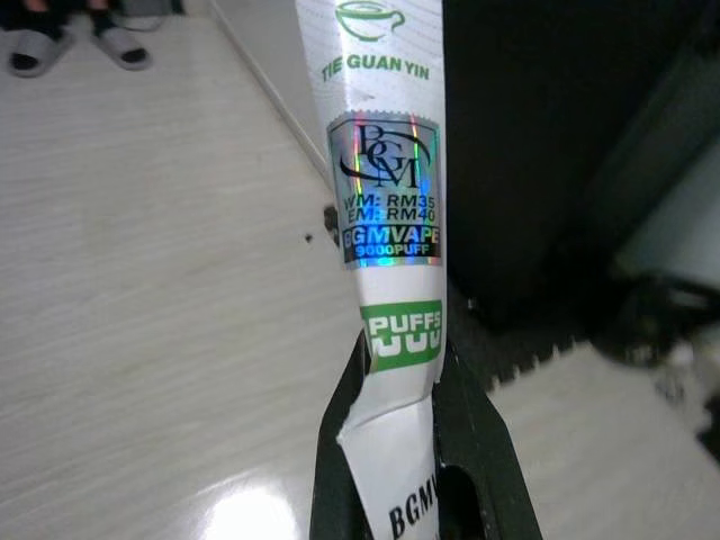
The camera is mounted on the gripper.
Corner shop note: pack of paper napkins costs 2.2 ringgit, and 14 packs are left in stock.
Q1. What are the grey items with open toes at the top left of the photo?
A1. They are a pair of slide sandals being worn by someone.

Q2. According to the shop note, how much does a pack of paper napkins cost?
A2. A pack of paper napkins costs 2.2 ringgit.

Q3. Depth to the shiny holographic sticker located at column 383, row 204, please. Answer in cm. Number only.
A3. 6.7

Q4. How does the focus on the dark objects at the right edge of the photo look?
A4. Blurry and out of focus

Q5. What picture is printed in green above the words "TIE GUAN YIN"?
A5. It is a simple drawing of a cup on a saucer.

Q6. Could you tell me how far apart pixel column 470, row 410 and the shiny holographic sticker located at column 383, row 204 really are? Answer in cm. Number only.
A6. 3.5

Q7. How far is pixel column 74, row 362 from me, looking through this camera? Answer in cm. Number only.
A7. 88.6

